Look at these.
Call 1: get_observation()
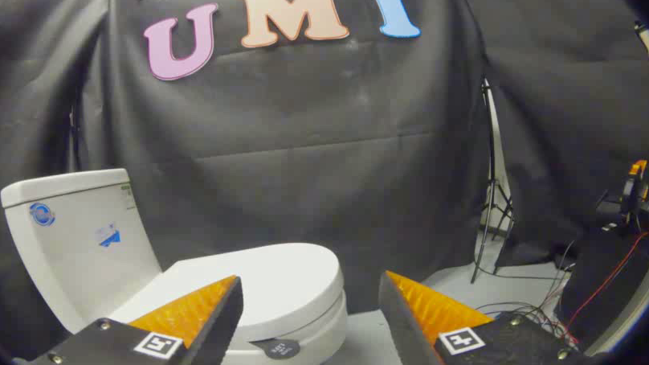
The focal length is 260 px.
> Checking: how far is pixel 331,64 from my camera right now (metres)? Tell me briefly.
The photo places pixel 331,64 at a depth of 0.806 metres.
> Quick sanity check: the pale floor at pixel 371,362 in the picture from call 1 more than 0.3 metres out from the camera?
Yes.
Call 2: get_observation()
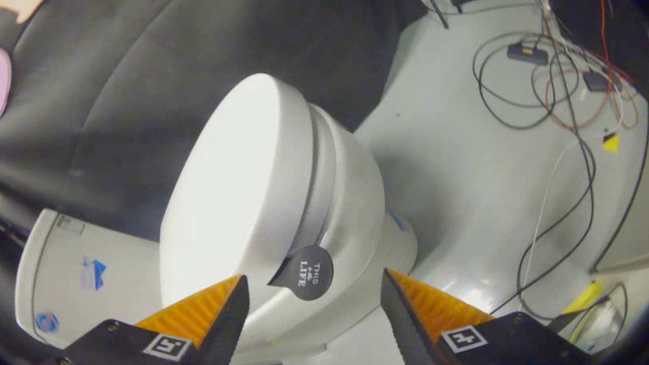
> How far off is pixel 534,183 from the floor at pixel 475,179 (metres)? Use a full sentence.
distance from the floor at pixel 475,179 to pixel 534,183 is roughly 0.143 metres
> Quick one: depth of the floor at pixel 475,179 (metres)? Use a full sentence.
The floor at pixel 475,179 lies at roughly 0.512 metres from the camera.
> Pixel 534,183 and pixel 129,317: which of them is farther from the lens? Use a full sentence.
Checking pixel 534,183 against pixel 129,317, the farther from the camera turns out to be pixel 534,183.
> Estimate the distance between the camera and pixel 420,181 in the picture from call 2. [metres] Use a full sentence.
Looking through the camera, pixel 420,181 in the picture from call 2 is about 0.624 metres away.
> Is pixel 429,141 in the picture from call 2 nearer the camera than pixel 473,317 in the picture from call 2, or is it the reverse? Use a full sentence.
Comparing how far pixel 429,141 in the picture from call 2 and pixel 473,317 in the picture from call 2 are from the camera, the nearer is pixel 473,317 in the picture from call 2.
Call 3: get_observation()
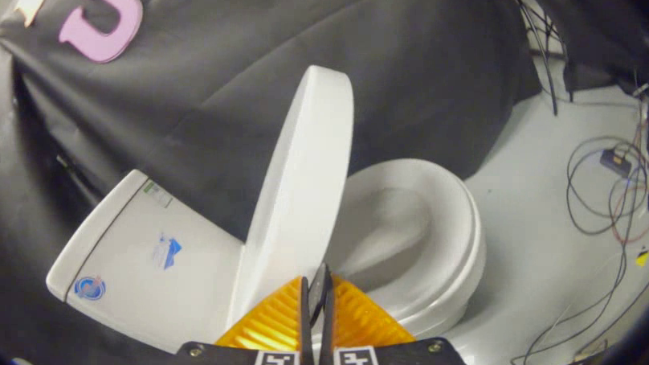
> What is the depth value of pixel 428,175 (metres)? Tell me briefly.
The camera's distance to pixel 428,175 comes out to 0.395 metres.
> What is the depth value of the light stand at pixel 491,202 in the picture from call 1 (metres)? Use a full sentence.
From where the picture was taken, the light stand at pixel 491,202 in the picture from call 1 is about 0.918 metres away.
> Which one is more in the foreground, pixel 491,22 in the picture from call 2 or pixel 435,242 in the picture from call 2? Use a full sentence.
Of pixel 491,22 in the picture from call 2 and pixel 435,242 in the picture from call 2, the lower depth value goes to pixel 435,242 in the picture from call 2.
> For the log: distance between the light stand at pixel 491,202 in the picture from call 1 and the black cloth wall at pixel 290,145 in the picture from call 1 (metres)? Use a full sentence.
As the crow flies, the light stand at pixel 491,202 in the picture from call 1 to the black cloth wall at pixel 290,145 in the picture from call 1 is 0.827 metres.
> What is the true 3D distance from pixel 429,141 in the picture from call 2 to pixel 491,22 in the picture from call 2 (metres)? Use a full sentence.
A straight line from pixel 429,141 in the picture from call 2 to pixel 491,22 in the picture from call 2 would be 0.606 metres long.
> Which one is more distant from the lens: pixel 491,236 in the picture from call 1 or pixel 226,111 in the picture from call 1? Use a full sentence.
Ranking pixel 491,236 in the picture from call 1 and pixel 226,111 in the picture from call 1 by depth, the farther comes out as pixel 491,236 in the picture from call 1.
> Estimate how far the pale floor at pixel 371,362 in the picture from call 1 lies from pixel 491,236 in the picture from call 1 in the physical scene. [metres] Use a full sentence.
As the crow flies, pixel 491,236 in the picture from call 1 to the pale floor at pixel 371,362 in the picture from call 1 is 0.975 metres.
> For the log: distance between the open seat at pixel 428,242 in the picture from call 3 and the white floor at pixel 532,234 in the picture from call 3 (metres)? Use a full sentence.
A string stretched from the open seat at pixel 428,242 in the picture from call 3 to the white floor at pixel 532,234 in the picture from call 3 would measure 0.450 metres.
